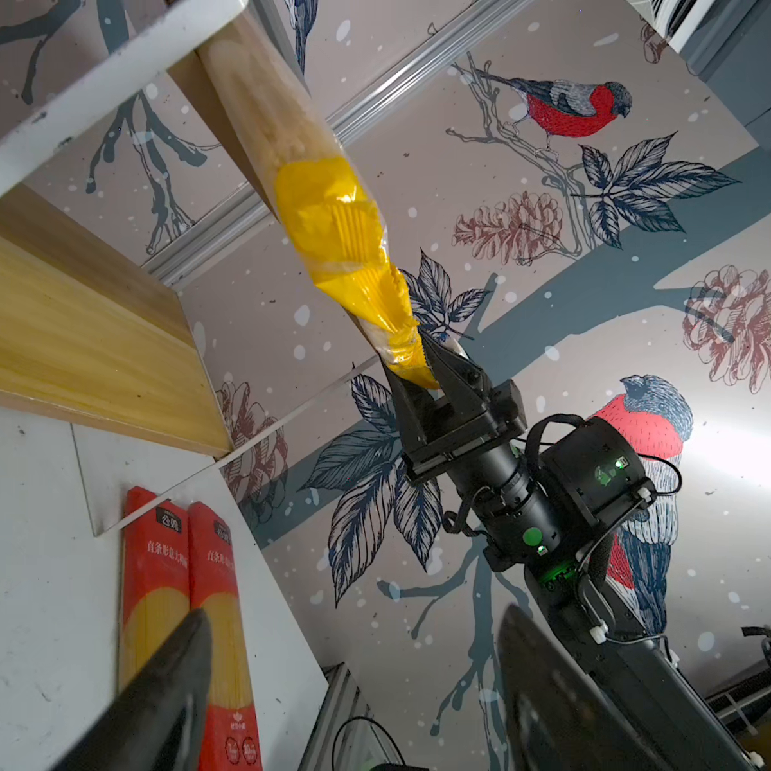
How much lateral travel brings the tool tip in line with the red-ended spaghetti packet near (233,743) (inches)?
Looks like 4.2 in to the left.

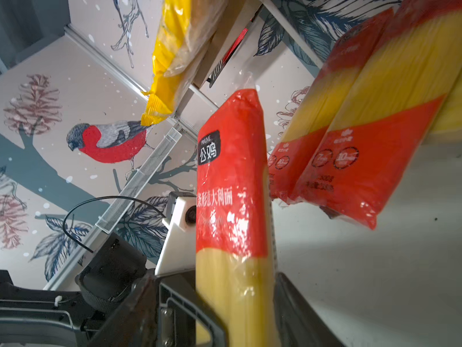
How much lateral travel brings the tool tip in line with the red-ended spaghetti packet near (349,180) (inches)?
Looks like 4.2 in to the right.

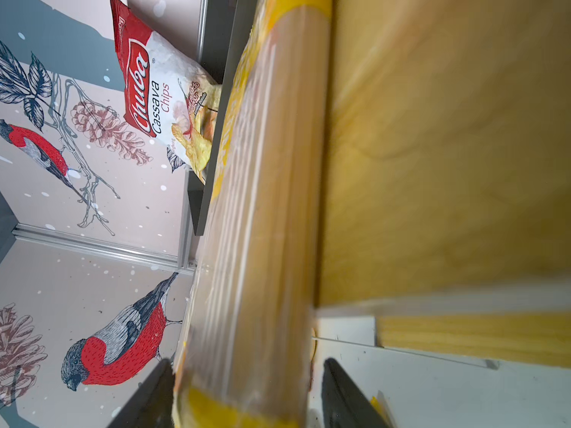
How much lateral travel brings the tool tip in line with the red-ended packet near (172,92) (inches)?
Looks like 4.0 in to the left.

